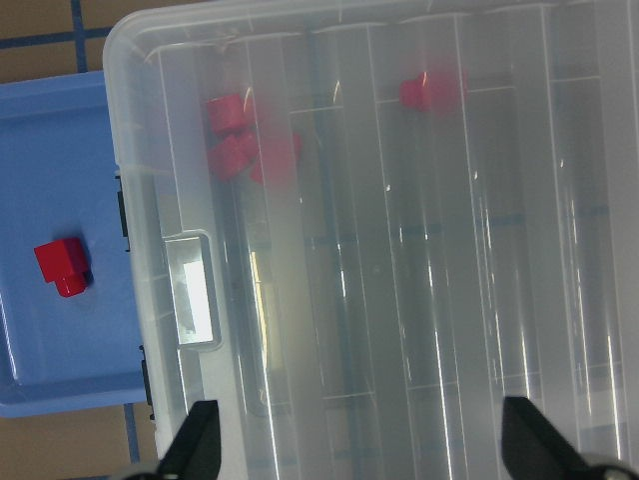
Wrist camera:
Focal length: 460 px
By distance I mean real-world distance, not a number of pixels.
Can you estimate how far the spot at pixel column 24, row 167 is from the spot at pixel column 18, row 432? Round it. Reply in plain English.
Answer: Around 28 centimeters, point to point.
how far away is the spot at pixel column 18, row 432 from the camera in this shot
Round it. Reply in plain English.
Answer: I'd say 50 centimeters.
depth of the spot at pixel column 24, row 167
Round it. Reply in plain English.
Answer: 48 centimeters.
Estimate the camera's range to the spot at pixel column 10, row 231. Round it. Reply in plain English.
Answer: It's 48 centimeters away.
Tell me how far into the scene the spot at pixel column 24, row 191 sits, measured from the camera. Round it. Reply in plain English.
Answer: I'd estimate 48 centimeters.
The spot at pixel column 95, row 246 — depth? Round it. Reply in plain English.
Answer: The depth is 48 centimeters.
